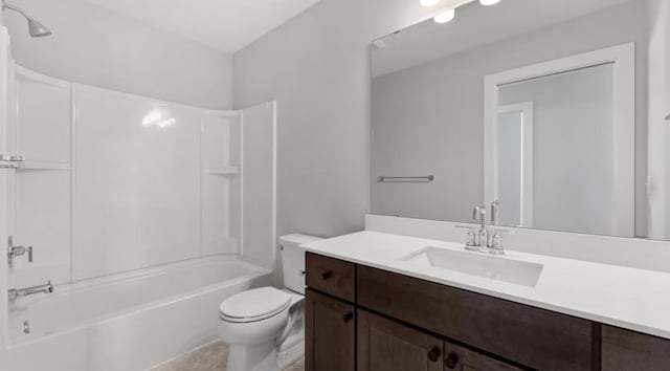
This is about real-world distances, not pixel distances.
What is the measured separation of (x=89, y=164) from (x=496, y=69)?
269 centimetres

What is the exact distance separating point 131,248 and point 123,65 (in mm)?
1472

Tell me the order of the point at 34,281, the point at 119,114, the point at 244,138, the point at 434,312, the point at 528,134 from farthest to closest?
the point at 244,138 > the point at 119,114 > the point at 34,281 > the point at 528,134 > the point at 434,312

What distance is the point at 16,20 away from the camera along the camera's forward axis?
6.24ft

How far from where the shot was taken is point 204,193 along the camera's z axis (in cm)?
282

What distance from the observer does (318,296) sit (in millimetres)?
1356

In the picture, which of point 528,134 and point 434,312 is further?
point 528,134

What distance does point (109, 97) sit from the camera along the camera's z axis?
2.24 m

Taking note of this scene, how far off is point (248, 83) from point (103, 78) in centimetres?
112

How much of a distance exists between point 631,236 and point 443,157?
768 millimetres

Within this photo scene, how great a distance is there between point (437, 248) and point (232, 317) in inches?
44.3

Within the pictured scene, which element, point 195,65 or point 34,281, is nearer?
point 34,281

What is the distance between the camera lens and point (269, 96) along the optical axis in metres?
2.60

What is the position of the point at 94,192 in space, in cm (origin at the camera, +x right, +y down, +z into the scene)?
(-177, 5, 219)

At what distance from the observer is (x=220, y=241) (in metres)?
2.88

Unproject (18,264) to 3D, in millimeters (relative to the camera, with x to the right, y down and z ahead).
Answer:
(-1978, 494, 1851)

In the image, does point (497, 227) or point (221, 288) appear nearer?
point (497, 227)

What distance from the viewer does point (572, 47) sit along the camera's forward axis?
1.17 metres

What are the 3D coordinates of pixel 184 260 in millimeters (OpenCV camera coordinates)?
(-1355, 675, 2672)

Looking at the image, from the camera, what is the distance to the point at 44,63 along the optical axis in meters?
2.04

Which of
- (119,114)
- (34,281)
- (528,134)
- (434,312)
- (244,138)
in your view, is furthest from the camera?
(244,138)

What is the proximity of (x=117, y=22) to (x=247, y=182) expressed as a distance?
5.25 feet

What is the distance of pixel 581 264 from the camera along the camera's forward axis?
1099 millimetres
